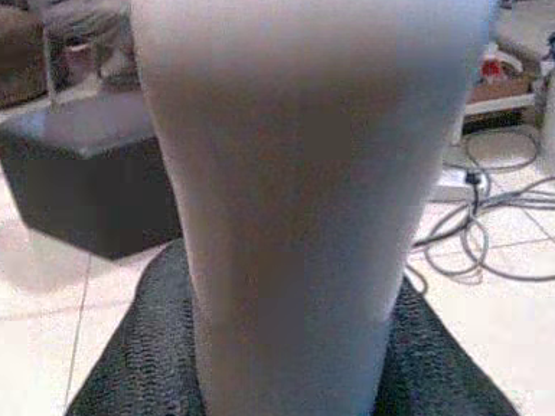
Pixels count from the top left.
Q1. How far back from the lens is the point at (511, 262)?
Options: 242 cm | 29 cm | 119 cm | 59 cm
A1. 119 cm

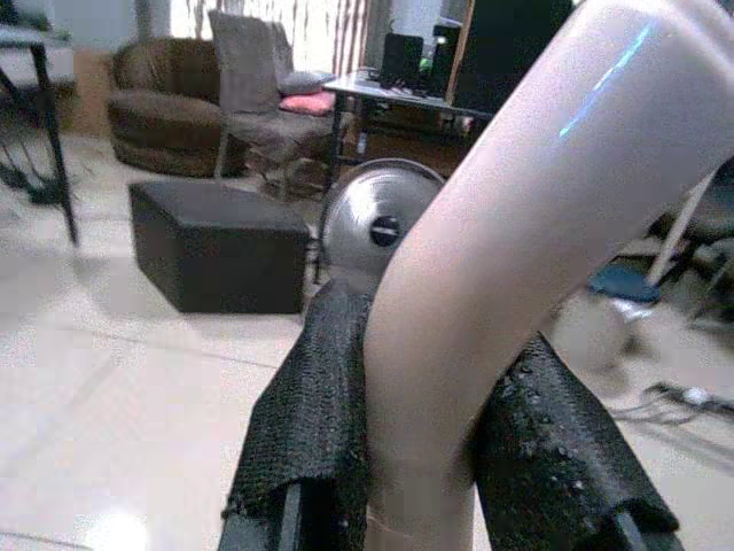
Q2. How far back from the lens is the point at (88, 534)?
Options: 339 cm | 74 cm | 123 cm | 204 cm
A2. 74 cm

